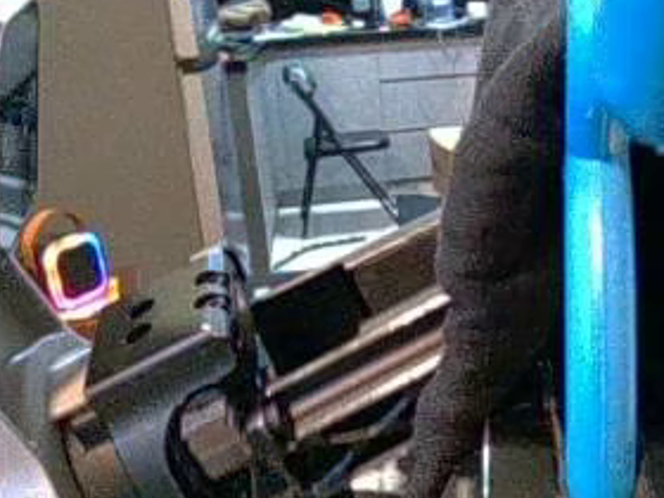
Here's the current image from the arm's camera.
The point at [394, 380] lies at roughly 0.14 m from the camera.
From the lens, the point at [79, 290] is about 1.06 m away.
Seen from the camera, of the point at [209, 307] and the point at [560, 458] the further one is the point at [209, 307].
The point at [503, 435] appears at a camera distance of 0.08 m.
The 3D distance between the point at [209, 307] and the point at [584, 465] comes to 0.11 m.
Relative to the camera, the point at [584, 465] sits at a depth of 0.07 m.
Looking through the camera, the point at [511, 219] is about 0.08 m away.
